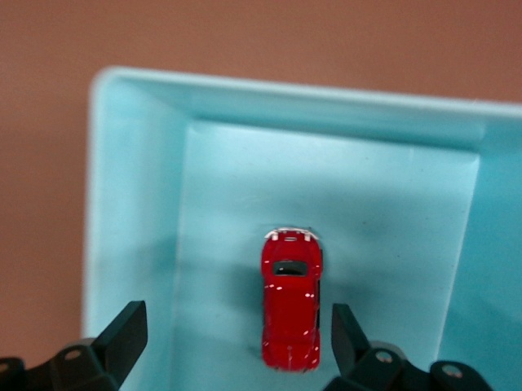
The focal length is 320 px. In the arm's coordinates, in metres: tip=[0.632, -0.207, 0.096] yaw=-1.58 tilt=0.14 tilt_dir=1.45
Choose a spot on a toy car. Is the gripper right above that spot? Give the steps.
Toy car: at (292, 254)
Where the gripper would land: (259, 271)
Error right in the picture: about 0.024 m
Error up in the picture: about 0.011 m
Picture right, in the arm's axes = (cos(yaw), sin(yaw)) = (cos(-1.58), sin(-1.58)) = (-0.009, -1.000)
Picture up, in the arm's axes = (-sin(yaw), cos(yaw)) = (1.000, -0.009)
Move = error right * picture right + error up * picture up = 0.024 * (-0.009, -1.000) + 0.011 * (1.000, -0.009) = (0.011, -0.024) m
Target = tip + move = (0.632, -0.207) + (0.011, -0.024) = (0.643, -0.231) m
Distance to move = sqrt(0.011^2 + (-0.024)^2) = 0.026 m
Lined up (within 0.02 m)? 0.026 >= 0.02, so no
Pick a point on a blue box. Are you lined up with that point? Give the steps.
Blue box: at (404, 183)
Where the gripper would land: (259, 271)
Error right in the picture: about 0.107 m
Error up in the picture: about 0.060 m
Picture right, in the arm's axes = (cos(yaw), sin(yaw)) = (cos(-1.58), sin(-1.58)) = (-0.009, -1.000)
Picture up, in the arm's axes = (-sin(yaw), cos(yaw)) = (1.000, -0.009)
Move = error right * picture right + error up * picture up = 0.107 * (-0.009, -1.000) + 0.060 * (1.000, -0.009) = (0.059, -0.108) m
Target = tip + move = (0.632, -0.207) + (0.059, -0.108) = (0.691, -0.315) m
Distance to move = sqrt(0.059^2 + (-0.108)^2) = 0.123 m
Lined up (within 0.02 m)? 0.123 >= 0.02, so no
